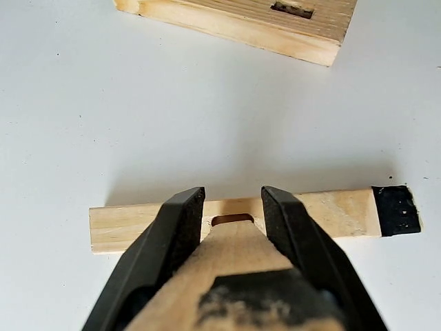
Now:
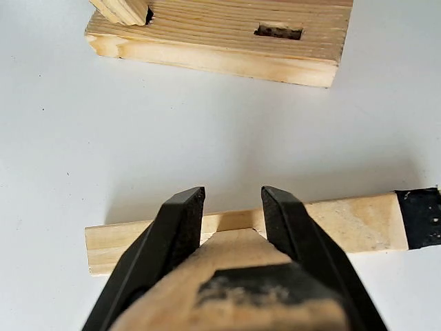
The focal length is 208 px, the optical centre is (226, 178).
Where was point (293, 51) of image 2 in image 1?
[304, 28]
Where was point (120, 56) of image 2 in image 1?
[139, 13]
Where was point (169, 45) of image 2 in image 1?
[190, 7]
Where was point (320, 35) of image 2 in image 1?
[328, 17]
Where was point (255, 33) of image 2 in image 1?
[271, 7]
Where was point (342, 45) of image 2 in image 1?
[345, 29]
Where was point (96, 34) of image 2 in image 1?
out of view
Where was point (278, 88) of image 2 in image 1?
[285, 62]
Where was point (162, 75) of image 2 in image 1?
[179, 37]
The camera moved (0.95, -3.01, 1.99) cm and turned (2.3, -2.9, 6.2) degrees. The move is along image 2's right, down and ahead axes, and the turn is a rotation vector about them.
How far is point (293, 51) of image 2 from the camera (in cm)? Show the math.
Match in image 1: (304, 28)
Lens distortion: small
Without the rotation = (304, 28) rotated by (-2.3, 2.9, -6.2) degrees = (298, 30)
Shift in y = 30 − 51 = -21 px
Pixels from centre = 30 − 178 = -148 px
Depth = (focal length × move down − pixels from centre × move ahead) / shift = (208 × (-3.01) − (-148) × 1.99) / (-21) = (-626.08 − (-294.52)) / (-21) = -331.56 / (-21) = 15.8 cm
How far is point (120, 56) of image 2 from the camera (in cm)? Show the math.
Match in image 1: (139, 13)
Lens distortion: small
Without the rotation = (139, 13) rotated by (-2.3, 2.9, -6.2) degrees = (138, 39)
Shift in x = 138 − 120 = 18 px
Pixels from centre = 138 − 226 = -88 px
Depth = (focal length × move right − pixels from centre × move ahead) / shift = (208 × 0.95 − (-88) × 1.99) / 18 = (197.6 − (-175.12)) / 18 = 372.72 / 18 = 20.7 cm
